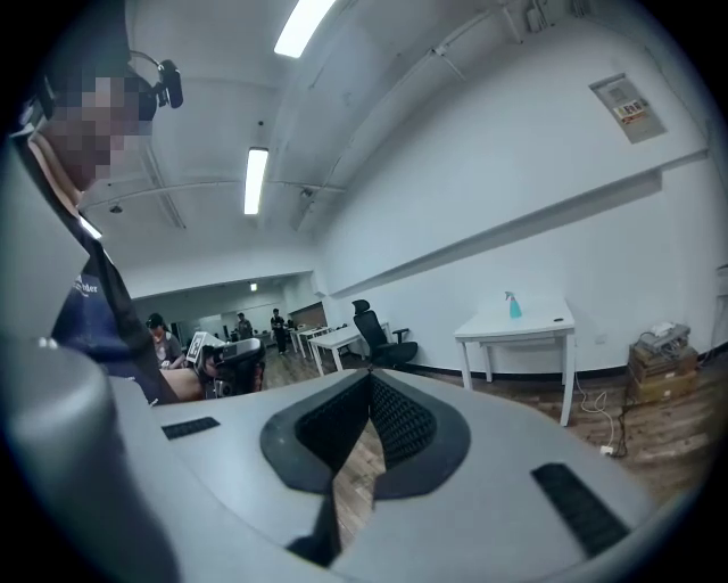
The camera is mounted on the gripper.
At what distance from the camera does the surface at (479, 384) appear, in feet? 4.7
How much is the distance from the surface at (498, 268) to the surface at (496, 356), in feet? 2.8
What distance is the surface at (420, 147) from the camera at, in feet? 4.8
Tell me the distance from the viewpoint to the surface at (249, 268). (Unit: feet) 9.4
